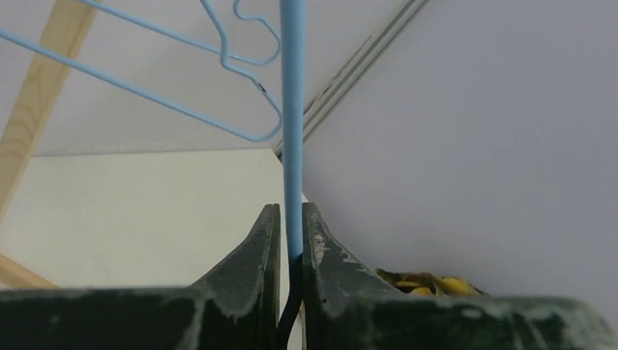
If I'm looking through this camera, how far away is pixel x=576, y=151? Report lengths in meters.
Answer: roughly 0.685 m
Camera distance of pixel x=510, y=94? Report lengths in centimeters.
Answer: roughly 73.1 cm
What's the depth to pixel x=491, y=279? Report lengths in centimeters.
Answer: roughly 77.3 cm
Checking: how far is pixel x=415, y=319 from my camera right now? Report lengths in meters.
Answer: roughly 0.032 m
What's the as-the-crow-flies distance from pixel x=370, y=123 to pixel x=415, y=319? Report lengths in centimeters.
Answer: roughly 86.5 cm
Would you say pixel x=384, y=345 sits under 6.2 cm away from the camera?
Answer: yes
